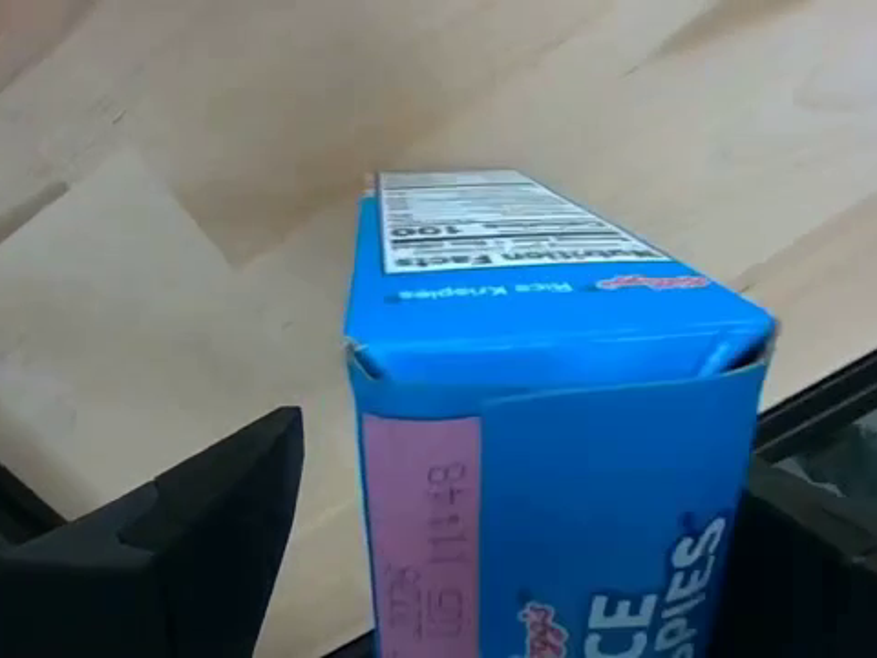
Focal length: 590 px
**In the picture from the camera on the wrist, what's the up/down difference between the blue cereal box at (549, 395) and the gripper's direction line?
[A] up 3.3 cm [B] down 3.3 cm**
[A]

